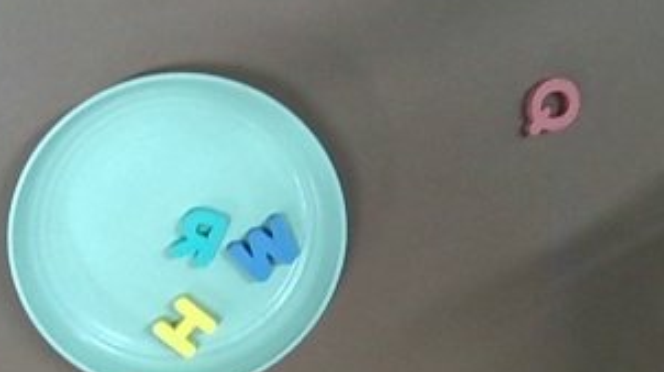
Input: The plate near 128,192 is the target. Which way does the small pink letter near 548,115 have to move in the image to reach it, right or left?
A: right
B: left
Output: B
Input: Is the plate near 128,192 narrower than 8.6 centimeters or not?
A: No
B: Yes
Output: A
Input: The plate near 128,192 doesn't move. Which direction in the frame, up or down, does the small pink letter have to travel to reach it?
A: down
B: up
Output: A
